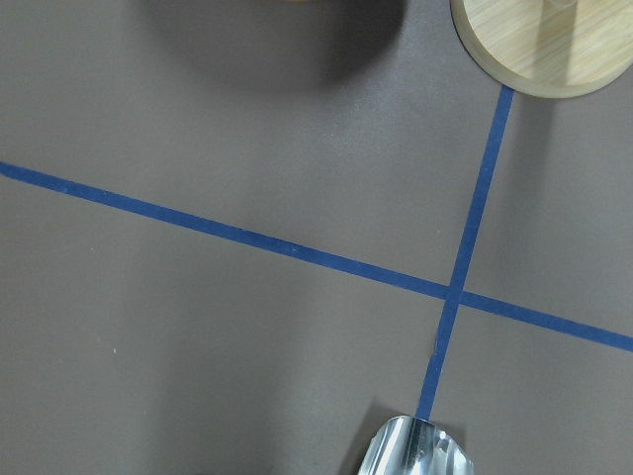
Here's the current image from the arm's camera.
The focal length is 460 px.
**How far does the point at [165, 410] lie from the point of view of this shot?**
0.317 metres

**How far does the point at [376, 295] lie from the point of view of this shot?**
0.325 metres

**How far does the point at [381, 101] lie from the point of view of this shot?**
0.335 metres

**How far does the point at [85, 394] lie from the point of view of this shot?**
0.317 metres

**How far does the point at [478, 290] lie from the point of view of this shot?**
0.327 metres

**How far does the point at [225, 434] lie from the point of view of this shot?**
0.317 metres

